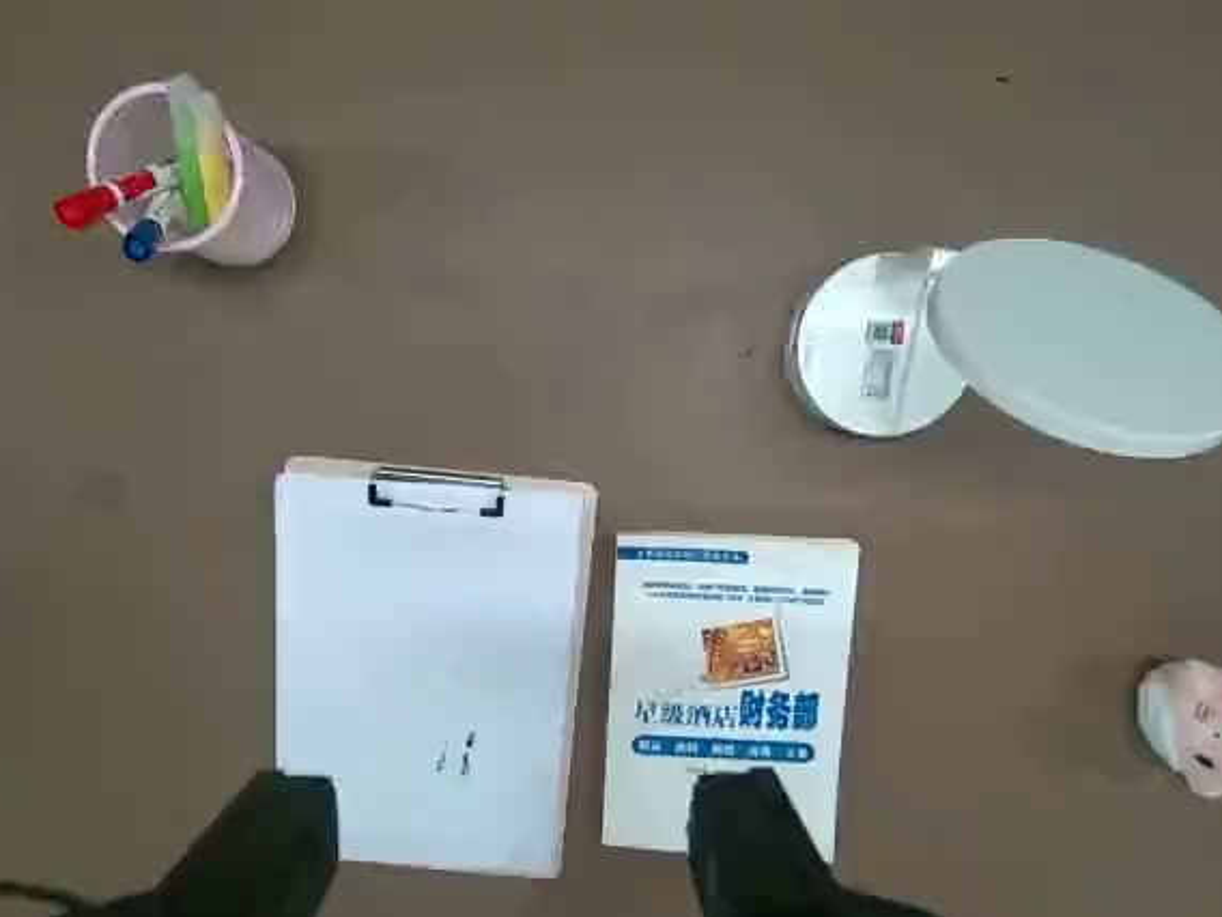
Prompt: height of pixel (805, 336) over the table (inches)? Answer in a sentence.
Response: Relative to the table, the height of pixel (805, 336) is 1.4 inches.

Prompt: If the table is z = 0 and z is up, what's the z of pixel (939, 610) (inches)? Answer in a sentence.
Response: Measured up from the table, pixel (939, 610) is at 0.0 inches.

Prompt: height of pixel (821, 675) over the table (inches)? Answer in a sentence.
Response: Relative to the table, the height of pixel (821, 675) is 0.6 inches.

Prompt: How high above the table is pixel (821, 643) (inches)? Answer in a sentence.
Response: Relative to the table, the height of pixel (821, 643) is 0.6 inches.

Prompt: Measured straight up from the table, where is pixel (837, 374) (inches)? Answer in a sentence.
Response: Measured up from the table, pixel (837, 374) is at 1.4 inches.

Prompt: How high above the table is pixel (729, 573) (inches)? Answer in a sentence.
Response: Pixel (729, 573) is 0.6 inches above the table.

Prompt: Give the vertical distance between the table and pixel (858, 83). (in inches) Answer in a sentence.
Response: Measured up from the table, pixel (858, 83) is at 0.0 inches.

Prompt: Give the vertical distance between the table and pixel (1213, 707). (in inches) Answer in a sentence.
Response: Relative to the table, the height of pixel (1213, 707) is 2.5 inches.

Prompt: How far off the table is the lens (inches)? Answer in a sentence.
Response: The camera is 23.1 inches above the table.

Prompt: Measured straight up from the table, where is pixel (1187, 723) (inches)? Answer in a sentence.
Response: Relative to the table, the height of pixel (1187, 723) is 2.3 inches.

